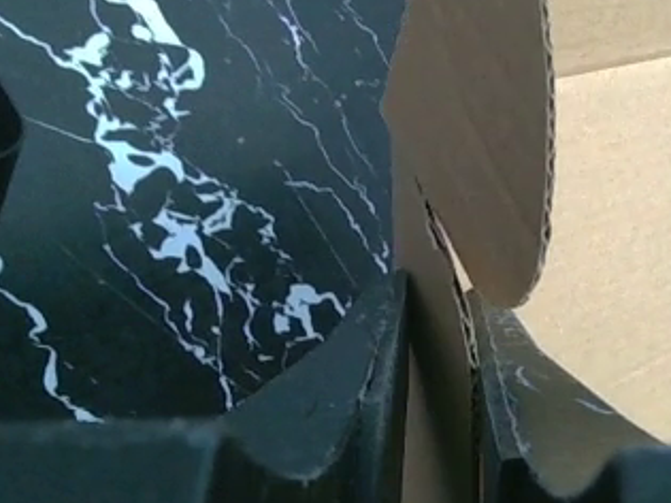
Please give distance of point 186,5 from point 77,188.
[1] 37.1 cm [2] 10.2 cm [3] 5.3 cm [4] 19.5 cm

2

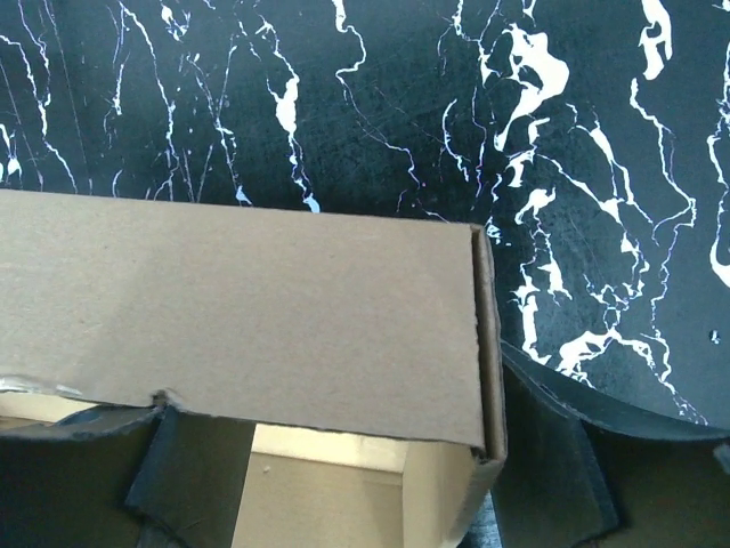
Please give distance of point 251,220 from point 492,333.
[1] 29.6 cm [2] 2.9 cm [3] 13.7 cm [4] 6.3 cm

4

